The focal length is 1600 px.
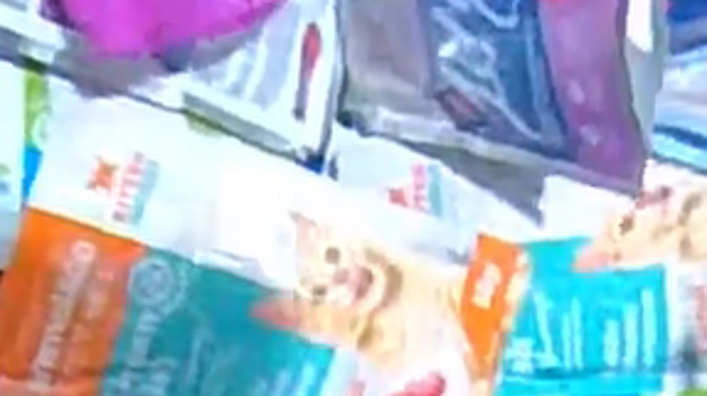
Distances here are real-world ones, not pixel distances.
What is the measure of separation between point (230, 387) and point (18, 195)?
83mm

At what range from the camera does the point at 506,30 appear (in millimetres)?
424

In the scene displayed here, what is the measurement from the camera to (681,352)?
1.632 ft

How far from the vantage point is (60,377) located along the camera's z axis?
0.471 meters

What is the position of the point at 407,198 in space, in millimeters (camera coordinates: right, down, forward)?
(17, 0, 492)

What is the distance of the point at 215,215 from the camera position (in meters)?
0.480

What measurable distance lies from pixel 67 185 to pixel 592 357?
0.168m

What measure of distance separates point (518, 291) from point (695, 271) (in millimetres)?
56

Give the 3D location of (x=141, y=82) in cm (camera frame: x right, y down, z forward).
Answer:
(-6.0, -3.3, 46.4)

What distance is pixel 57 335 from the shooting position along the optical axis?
0.471m

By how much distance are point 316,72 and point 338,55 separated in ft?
0.033

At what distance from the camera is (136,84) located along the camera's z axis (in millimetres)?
463

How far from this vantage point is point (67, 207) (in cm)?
47.0

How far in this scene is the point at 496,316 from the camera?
1.594 feet

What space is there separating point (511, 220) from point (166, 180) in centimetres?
10.4

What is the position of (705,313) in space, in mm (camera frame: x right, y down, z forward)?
(110, 36, 493)

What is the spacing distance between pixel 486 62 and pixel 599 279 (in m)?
0.091

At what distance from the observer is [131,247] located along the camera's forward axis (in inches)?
18.43
